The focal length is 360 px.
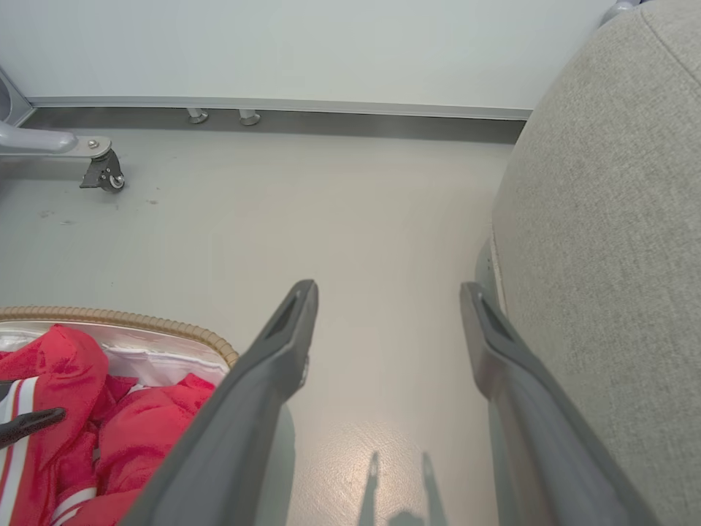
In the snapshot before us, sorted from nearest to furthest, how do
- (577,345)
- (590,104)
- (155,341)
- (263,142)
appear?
(577,345) → (590,104) → (155,341) → (263,142)

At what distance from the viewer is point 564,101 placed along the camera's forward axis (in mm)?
237

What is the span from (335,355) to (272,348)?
35.2 centimetres

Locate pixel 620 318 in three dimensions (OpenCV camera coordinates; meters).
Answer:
(0.127, 0.026, 0.158)

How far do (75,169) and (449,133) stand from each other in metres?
0.665

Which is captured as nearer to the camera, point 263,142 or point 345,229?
point 345,229

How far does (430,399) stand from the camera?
0.388 meters

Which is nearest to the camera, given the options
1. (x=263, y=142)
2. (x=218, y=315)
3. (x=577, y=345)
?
(x=577, y=345)

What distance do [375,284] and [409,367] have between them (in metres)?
0.118

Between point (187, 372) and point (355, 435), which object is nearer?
point (187, 372)

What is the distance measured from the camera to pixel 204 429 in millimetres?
65

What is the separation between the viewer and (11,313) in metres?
0.314

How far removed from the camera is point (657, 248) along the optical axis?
0.147 meters

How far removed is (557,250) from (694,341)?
99 mm

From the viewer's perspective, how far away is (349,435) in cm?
37.5

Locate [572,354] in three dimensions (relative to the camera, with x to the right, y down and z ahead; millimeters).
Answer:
(124, 51, 191)

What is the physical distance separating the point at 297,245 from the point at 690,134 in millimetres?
438

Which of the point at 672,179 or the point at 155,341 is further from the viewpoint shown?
the point at 155,341

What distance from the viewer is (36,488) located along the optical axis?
243mm

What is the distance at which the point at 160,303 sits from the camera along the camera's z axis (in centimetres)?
48.3

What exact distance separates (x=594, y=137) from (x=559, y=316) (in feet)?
0.352

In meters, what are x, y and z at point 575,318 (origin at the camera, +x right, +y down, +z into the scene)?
(0.125, 0.031, 0.190)

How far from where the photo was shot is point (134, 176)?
0.627 meters
